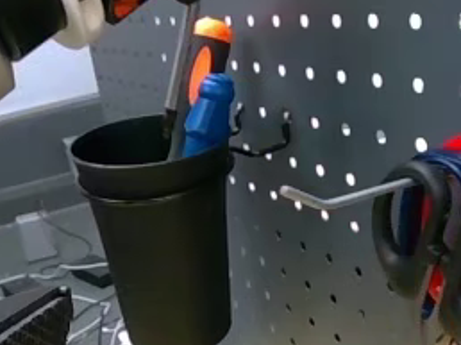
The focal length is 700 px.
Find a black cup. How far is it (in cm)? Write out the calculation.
Position in the image: (158, 208)
Endpoints: (108, 253), (223, 215)
Size in pixels = √((223 - 108)² + (253 - 215)²) = 121 px
Actual size ≈ 6.0 cm
Depth = focal length × actual size / size in pixels = 700 × 6.0 / 121 = 34.7 cm
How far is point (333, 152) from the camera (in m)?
0.318
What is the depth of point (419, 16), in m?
0.249
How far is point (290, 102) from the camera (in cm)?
33.3
